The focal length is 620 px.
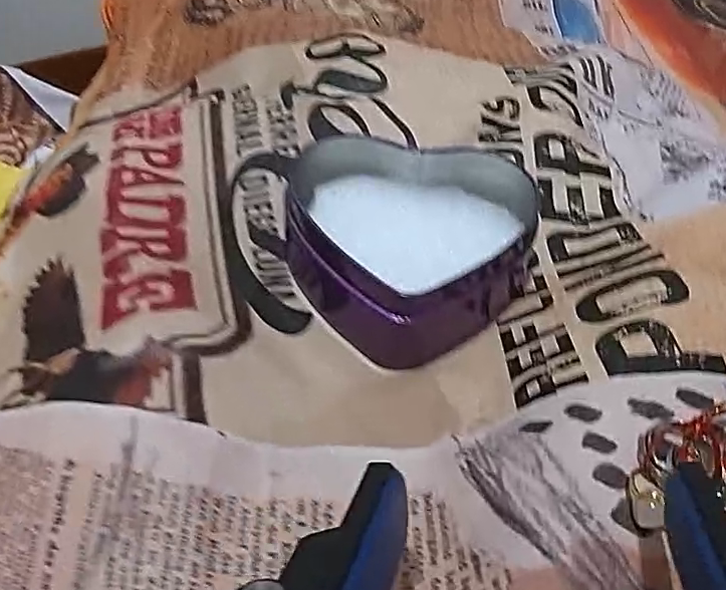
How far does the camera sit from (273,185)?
0.282m

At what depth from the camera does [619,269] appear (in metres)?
0.226

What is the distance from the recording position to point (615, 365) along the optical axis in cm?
17.2

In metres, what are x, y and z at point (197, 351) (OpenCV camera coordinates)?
(-0.056, 0.018, 0.201)

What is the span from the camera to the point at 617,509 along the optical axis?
13.1 centimetres

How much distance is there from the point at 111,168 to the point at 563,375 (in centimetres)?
22.1

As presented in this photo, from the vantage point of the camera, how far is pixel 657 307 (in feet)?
0.624

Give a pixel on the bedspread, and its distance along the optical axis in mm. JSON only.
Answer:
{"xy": [154, 519], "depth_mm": 152}

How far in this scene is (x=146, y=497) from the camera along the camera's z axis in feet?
0.513

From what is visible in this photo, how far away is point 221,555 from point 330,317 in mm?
101

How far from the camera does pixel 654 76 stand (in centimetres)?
42.7

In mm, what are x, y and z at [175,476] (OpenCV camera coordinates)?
(-55, 49, 163)

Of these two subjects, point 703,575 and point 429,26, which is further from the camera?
point 429,26

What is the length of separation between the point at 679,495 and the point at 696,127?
0.383m

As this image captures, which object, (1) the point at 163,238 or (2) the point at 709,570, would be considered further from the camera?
(1) the point at 163,238

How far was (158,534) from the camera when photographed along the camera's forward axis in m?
0.148

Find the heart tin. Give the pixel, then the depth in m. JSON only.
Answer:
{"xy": [410, 248], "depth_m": 0.226}

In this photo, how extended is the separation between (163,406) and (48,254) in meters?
0.115

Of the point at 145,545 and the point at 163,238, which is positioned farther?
the point at 163,238
